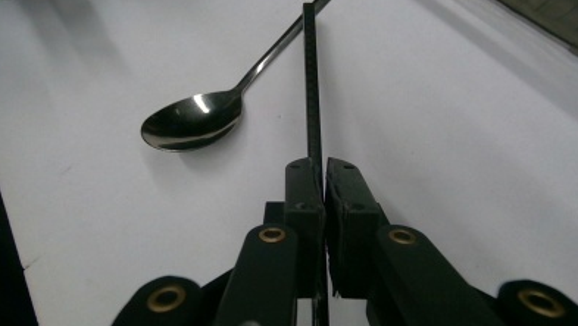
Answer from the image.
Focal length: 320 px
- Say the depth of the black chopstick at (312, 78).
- About 14.2 centimetres.
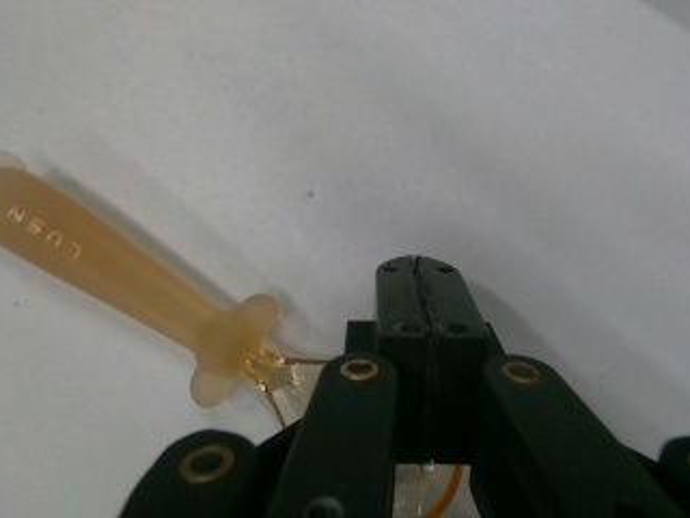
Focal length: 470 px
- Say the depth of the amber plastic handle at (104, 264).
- About 11.8 centimetres.
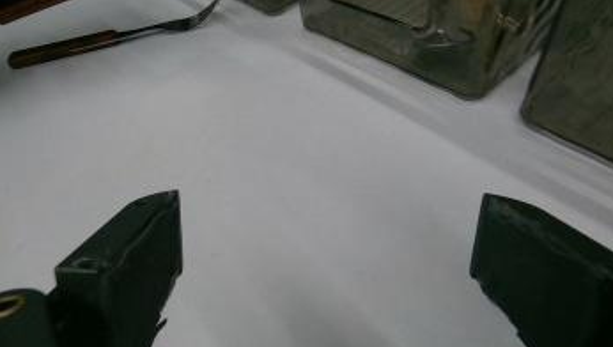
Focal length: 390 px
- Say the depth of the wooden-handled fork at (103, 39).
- About 33.0 centimetres.
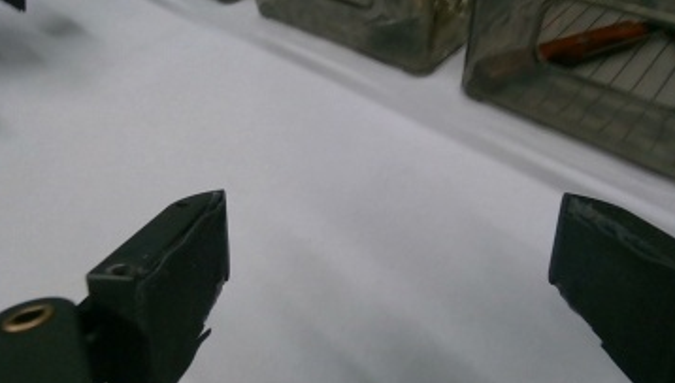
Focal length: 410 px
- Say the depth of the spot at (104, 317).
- About 6.2 centimetres.
